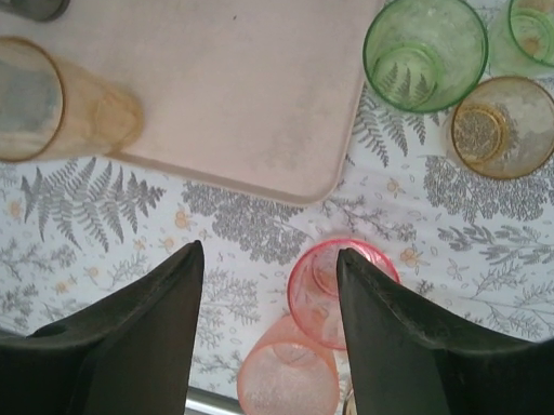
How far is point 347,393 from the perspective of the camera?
15.92 inches

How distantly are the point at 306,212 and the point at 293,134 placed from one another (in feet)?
0.241

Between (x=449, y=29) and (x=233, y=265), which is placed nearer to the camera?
(x=449, y=29)

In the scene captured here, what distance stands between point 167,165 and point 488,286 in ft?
1.047

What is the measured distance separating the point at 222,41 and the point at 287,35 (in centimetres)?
6.1

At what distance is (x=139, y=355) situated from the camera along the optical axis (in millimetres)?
80

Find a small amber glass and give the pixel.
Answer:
(505,126)

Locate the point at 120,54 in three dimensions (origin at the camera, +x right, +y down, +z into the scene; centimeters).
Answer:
(-15.2, -14.9, 40.7)

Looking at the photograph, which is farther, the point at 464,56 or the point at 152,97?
the point at 152,97

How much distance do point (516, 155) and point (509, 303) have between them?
0.134 meters

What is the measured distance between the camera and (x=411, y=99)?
37.6 centimetres

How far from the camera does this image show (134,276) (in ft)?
1.414

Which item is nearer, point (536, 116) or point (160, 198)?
point (536, 116)

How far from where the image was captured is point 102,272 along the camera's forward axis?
43.6cm

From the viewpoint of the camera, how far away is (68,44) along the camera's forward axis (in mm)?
414

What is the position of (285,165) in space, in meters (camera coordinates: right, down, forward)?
(0.007, -0.039, 0.395)

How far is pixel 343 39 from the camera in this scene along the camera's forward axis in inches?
14.85

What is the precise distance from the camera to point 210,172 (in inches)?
16.02
